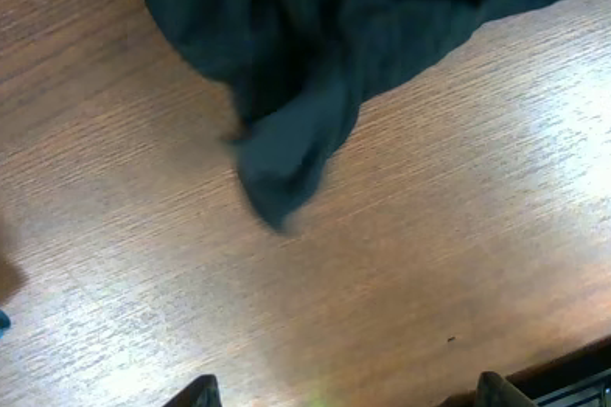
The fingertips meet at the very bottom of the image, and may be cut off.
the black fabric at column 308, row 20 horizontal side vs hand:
left
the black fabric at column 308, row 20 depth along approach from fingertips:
16.0 cm
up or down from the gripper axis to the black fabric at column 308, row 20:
up
